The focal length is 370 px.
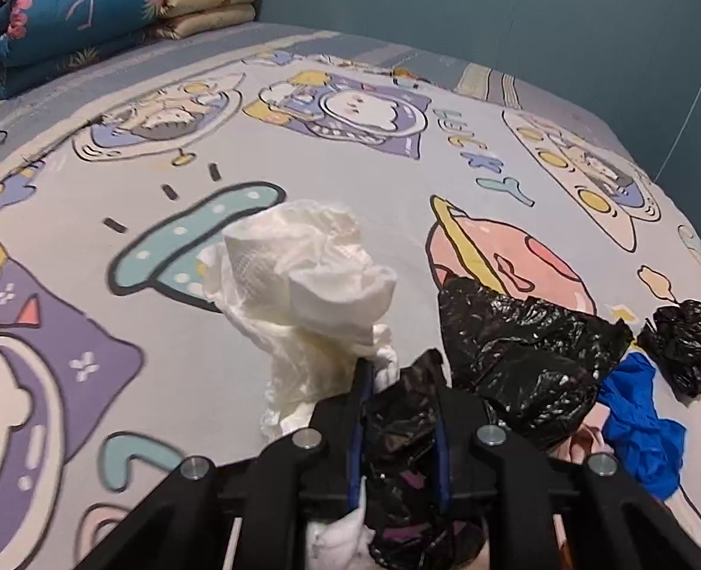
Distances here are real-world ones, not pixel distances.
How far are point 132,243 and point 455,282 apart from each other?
0.786ft

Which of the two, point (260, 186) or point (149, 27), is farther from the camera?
point (149, 27)

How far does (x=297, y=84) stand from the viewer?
20.84 inches

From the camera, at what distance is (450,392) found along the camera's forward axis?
9.0 centimetres

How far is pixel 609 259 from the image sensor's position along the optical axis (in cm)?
30.7

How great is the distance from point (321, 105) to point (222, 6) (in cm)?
129.0

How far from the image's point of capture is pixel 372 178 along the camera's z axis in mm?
349

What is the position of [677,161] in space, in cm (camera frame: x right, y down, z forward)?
(132.5, -51.1, 98.8)

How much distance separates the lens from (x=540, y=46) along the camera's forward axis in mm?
1087

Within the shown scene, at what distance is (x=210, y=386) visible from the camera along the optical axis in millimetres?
182

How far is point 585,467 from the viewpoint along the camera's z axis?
58mm

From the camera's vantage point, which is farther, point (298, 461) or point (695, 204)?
point (695, 204)

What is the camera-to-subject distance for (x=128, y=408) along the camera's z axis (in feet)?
0.530

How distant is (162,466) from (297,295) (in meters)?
0.126

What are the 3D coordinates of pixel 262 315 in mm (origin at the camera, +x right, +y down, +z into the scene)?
(-25, 9, 103)

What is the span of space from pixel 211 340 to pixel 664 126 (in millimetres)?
1742

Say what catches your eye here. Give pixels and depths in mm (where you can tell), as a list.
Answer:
- bed (96,123)
- cartoon bedsheet (96,158): 327 mm
